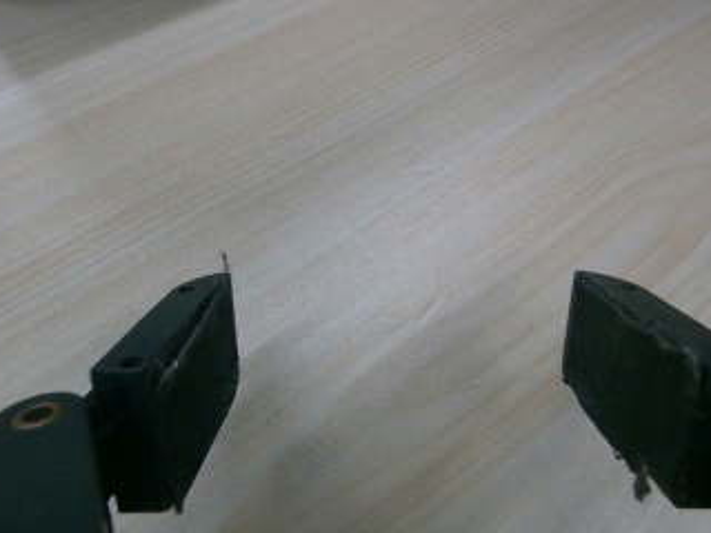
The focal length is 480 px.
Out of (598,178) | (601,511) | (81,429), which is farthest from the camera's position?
(598,178)

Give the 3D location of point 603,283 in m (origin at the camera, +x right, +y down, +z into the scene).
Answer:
(0.044, 0.003, 0.084)

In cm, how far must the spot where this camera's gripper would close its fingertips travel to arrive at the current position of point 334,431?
3.6

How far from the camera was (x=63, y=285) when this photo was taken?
0.412ft

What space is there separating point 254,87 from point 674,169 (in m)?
0.135

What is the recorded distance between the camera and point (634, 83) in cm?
16.3

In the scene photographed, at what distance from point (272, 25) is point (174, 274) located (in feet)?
0.311

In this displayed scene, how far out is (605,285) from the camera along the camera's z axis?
0.083m

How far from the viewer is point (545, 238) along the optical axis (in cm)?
13.7

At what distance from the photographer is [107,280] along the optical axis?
0.127 m

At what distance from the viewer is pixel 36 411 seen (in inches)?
2.48

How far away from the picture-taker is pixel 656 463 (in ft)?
0.225

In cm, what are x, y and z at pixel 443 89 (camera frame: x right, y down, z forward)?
(2.9, -5.8, 15.7)

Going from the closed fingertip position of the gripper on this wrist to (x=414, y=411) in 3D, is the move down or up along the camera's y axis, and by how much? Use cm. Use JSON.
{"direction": "down", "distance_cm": 2.8}

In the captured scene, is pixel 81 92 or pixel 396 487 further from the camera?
pixel 81 92

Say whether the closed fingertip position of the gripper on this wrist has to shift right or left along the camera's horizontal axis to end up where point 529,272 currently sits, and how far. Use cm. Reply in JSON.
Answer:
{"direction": "right", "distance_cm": 3.6}

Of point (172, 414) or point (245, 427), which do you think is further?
point (245, 427)

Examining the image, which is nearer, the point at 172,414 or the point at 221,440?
the point at 172,414

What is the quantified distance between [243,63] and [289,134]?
3.3cm

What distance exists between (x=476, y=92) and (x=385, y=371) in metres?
0.097

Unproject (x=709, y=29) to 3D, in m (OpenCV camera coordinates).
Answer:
(0.131, -0.088, 0.175)

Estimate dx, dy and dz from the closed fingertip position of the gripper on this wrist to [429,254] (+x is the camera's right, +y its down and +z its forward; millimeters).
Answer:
(9, -11, 20)

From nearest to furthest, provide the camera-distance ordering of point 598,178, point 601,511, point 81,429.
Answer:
1. point 81,429
2. point 601,511
3. point 598,178

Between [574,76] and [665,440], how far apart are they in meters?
0.135

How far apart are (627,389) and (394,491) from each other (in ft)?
0.191

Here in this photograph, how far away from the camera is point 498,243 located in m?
0.136

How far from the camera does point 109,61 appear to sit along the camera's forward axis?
0.513ft
